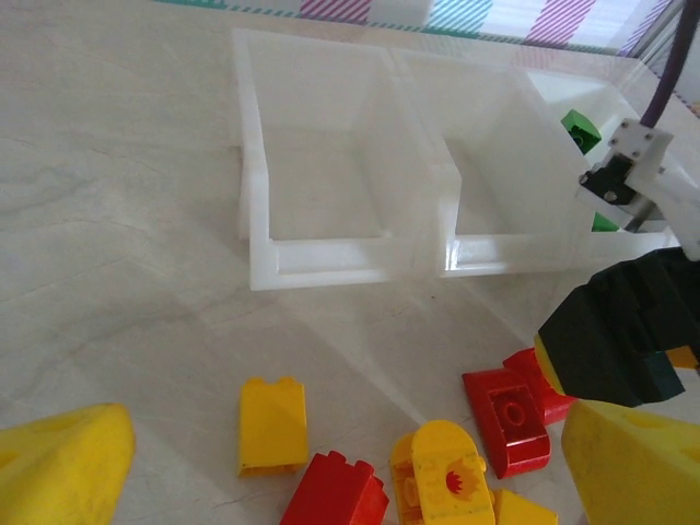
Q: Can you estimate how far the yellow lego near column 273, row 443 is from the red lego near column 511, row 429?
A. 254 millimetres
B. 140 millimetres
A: B. 140 millimetres
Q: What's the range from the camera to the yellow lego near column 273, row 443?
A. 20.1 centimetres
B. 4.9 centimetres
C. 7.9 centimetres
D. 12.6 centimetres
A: A. 20.1 centimetres
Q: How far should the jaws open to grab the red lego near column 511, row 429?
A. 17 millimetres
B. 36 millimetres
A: B. 36 millimetres
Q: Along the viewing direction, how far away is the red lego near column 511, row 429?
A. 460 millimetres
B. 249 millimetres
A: B. 249 millimetres
